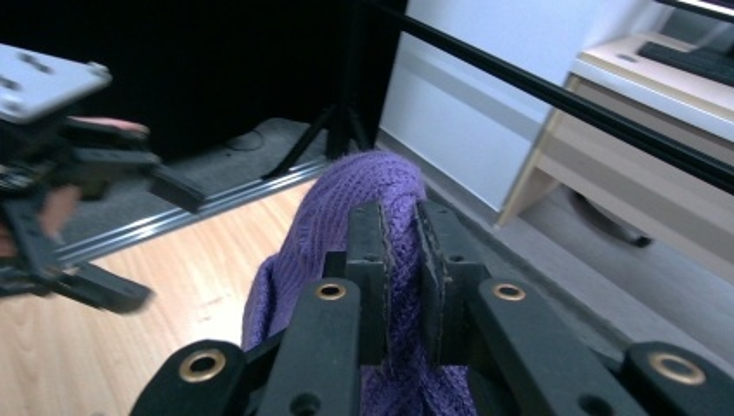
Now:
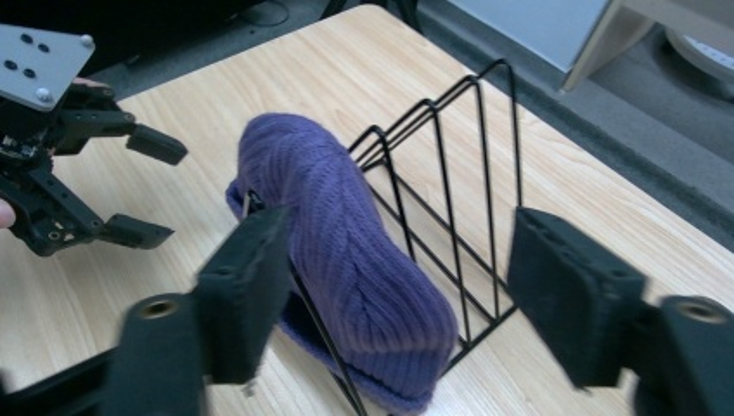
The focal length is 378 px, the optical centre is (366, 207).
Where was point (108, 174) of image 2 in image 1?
[85, 325]
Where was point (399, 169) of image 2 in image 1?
hidden
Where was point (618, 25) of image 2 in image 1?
[537, 176]
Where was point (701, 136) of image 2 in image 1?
[611, 272]
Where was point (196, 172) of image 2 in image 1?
[162, 326]
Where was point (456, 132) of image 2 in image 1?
hidden
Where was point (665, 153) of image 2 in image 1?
[583, 287]
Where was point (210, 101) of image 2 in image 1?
[182, 260]
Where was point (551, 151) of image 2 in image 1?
hidden
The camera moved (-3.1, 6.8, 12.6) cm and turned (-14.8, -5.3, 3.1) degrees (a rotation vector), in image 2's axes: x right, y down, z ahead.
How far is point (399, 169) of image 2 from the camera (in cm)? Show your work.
Match in image 1: hidden, so can't triangulate
Depth by eye ≈ 38.6 cm
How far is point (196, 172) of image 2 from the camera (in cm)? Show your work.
Match in image 1: (162, 326)
Lens distortion: small
Corrected for the turn = (162, 326) rotated by (14.8, 5.3, -3.1) degrees = (217, 231)
Disparity in y = 231 − 172 = 59 px
Pixels from centre = 231 − 207 = 24 px
Depth = (focal length × move down − pixels from centre × move ahead) ÷ disparity = (378 × 6.8 − 24 × 12.6) ÷ 59 = (2570.4 − 302.4) ÷ 59 = 2268 ÷ 59 = 38.4 cm
